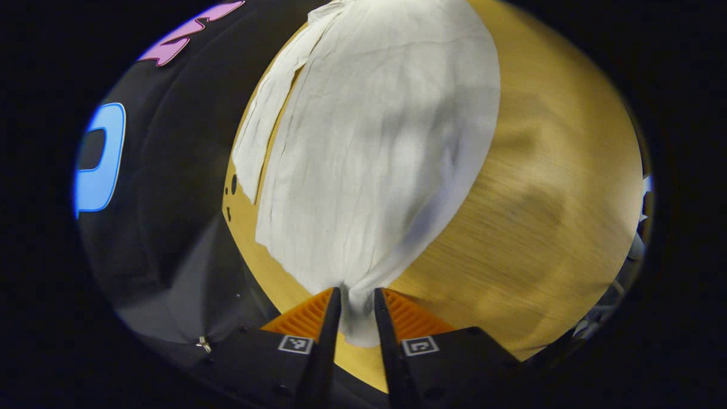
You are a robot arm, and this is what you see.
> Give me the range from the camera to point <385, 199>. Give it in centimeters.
12.5 centimeters
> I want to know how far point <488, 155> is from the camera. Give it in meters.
0.087 meters
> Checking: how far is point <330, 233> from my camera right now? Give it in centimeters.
15.9 centimeters
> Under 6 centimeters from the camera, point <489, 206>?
nope
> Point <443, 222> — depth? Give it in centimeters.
10.4 centimeters
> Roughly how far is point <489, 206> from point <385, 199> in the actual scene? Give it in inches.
2.6 inches
